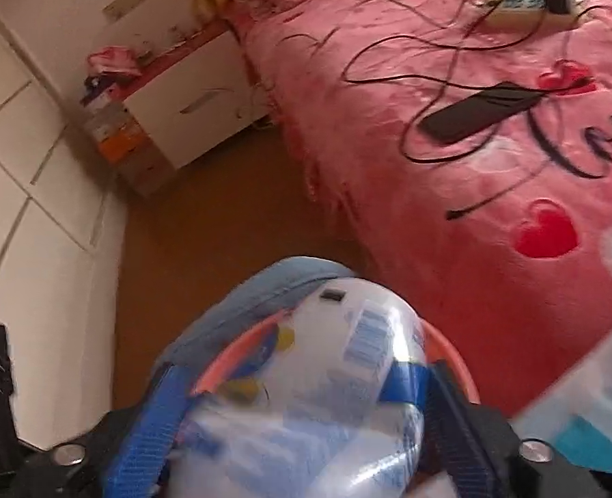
**How far does the spot at 402,50 lie from the point of view of this shot?**
Estimated at 59.6 cm.

**Quick one: depth of the spot at 428,224?**
About 35.7 cm.

**I'm trying to tell which is farther from the camera, the spot at 331,478 or the spot at 6,379.**
Probably the spot at 6,379.

**At what distance from the camera does the spot at 68,258 appear?**
Approximately 127.2 cm.

